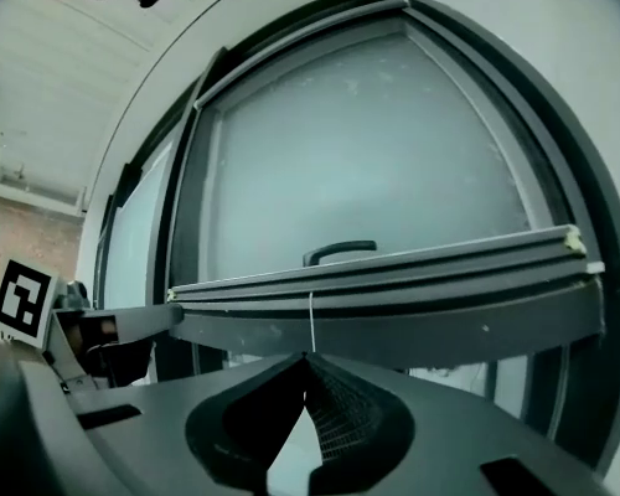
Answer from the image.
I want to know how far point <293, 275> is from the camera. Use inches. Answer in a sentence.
Looking through the camera, point <293, 275> is about 10.7 inches away.
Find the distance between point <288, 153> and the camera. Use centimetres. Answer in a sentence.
The distance between the lens and point <288, 153> is 44.1 centimetres.
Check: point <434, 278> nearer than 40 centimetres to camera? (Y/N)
Y.
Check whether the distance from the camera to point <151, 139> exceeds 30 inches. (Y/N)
Y.
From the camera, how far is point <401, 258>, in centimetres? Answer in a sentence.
Looking through the camera, point <401, 258> is about 20.9 centimetres away.
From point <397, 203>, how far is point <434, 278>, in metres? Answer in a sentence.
The actual distance between point <397, 203> and point <434, 278> is close to 0.157 metres.
